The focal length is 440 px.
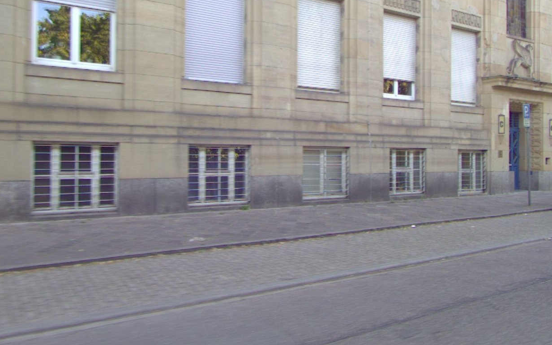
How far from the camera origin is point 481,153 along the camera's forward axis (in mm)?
16577

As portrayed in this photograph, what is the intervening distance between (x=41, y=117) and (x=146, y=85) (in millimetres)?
2261

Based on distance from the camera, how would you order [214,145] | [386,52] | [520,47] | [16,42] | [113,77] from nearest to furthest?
[16,42], [113,77], [214,145], [386,52], [520,47]

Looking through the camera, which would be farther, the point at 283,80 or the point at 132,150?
the point at 283,80

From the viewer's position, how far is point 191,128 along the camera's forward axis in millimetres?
10080

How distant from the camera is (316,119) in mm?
12212

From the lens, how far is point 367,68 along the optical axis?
13.3 meters

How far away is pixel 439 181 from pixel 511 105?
5.60 m

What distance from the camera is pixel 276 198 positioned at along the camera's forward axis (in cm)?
1145

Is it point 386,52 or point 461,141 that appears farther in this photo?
point 461,141

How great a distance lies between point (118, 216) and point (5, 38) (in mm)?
3988

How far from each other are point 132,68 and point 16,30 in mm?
2312

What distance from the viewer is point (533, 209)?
1310cm

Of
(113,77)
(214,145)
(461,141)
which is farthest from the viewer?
(461,141)

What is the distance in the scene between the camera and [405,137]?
14185mm

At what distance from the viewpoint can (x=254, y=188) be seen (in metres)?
11.1

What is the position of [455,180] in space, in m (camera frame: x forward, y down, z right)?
(16.01, 0.25, 6.24)

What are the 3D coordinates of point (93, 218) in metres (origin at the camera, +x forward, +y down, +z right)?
(8.83, 0.91, -3.74)

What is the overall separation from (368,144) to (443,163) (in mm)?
3542

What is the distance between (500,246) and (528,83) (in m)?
11.8

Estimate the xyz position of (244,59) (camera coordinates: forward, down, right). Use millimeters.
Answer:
(11118, -2777, -822)

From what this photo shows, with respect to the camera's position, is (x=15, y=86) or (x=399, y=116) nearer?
(x=15, y=86)

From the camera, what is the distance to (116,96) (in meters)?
9.29
